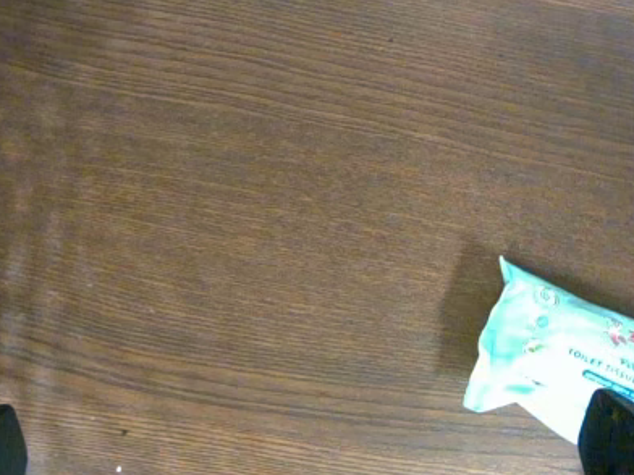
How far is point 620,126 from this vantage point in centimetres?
33.0

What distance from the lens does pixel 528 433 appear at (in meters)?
0.297

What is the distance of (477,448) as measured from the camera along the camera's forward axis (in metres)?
0.292

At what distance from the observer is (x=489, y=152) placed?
1.045 feet

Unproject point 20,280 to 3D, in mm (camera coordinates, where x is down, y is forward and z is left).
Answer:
(24, 278, 163)

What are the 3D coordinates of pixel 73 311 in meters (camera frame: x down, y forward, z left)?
(0.040, 0.279, 0.133)

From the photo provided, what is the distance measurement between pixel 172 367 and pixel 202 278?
5.1cm

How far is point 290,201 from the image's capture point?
30.1 centimetres

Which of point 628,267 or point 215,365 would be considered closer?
point 215,365

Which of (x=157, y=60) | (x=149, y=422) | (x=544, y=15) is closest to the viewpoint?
(x=149, y=422)

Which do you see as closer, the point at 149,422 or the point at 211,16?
the point at 149,422

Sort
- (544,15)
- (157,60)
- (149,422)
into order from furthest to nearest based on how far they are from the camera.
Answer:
(544,15) → (157,60) → (149,422)

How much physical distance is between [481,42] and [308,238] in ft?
0.533

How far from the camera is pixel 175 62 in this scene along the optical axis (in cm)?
30.6

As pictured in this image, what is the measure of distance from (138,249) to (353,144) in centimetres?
13.7

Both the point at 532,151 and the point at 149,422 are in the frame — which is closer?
the point at 149,422

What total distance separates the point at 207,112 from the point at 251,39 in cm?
5.2

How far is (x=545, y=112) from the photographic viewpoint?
32.6cm

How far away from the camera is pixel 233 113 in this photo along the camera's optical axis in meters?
0.305

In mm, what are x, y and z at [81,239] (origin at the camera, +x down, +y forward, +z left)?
(1, 285, 131)

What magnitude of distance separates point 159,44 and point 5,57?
89 mm

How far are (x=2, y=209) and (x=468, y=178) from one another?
267 mm

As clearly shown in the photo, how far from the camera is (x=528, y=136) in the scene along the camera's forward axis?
32.3 cm
